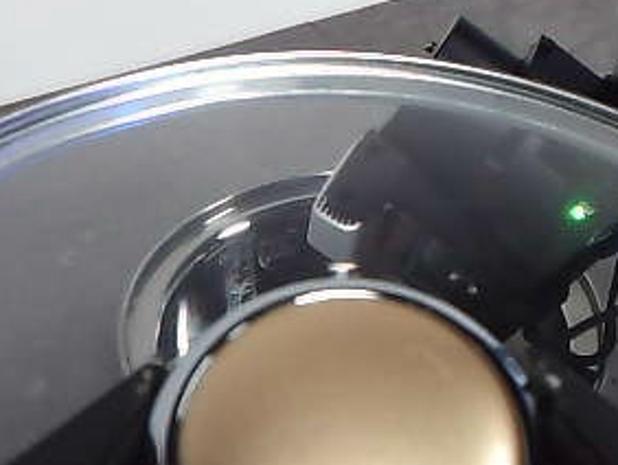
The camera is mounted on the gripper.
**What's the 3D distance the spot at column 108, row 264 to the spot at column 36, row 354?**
About 23 millimeters.

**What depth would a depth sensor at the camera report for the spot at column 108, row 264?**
About 204 millimeters.

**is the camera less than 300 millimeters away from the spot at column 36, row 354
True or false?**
True.

